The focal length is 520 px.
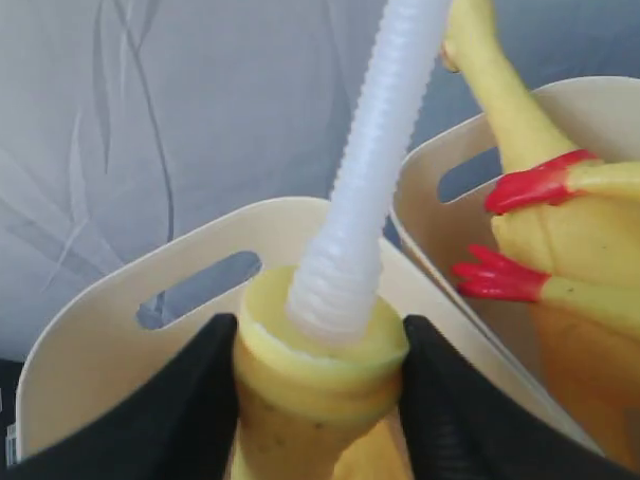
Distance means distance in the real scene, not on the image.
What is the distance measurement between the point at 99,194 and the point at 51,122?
2.75 inches

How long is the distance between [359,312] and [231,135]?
0.34 meters

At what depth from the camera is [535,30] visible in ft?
1.65

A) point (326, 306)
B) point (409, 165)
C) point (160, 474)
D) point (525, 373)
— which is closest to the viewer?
point (160, 474)

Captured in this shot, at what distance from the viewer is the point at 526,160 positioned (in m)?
0.27

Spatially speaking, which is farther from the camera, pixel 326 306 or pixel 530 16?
pixel 530 16

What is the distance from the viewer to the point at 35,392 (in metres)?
0.23

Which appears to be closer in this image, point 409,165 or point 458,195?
point 409,165

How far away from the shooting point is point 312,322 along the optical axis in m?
0.10

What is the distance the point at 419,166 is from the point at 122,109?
219 mm

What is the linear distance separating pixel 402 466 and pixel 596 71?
493mm

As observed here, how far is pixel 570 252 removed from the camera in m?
0.24

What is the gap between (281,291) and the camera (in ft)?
0.35

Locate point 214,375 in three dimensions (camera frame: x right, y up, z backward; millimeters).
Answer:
(-18, -23, -92)

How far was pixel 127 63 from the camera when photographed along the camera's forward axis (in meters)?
0.35

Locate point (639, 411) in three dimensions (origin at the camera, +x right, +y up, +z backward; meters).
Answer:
(0.145, -0.077, -0.244)

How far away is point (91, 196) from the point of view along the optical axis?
0.41m

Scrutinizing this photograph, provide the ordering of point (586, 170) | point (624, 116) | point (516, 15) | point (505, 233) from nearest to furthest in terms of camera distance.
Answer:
1. point (586, 170)
2. point (505, 233)
3. point (624, 116)
4. point (516, 15)

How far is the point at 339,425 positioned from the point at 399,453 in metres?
0.21

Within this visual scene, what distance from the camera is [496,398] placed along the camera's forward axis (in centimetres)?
8.5

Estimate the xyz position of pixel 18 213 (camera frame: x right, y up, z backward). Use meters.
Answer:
(-0.233, 0.021, -0.404)

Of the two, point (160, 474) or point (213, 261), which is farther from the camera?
point (213, 261)

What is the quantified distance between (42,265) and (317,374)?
42.5cm
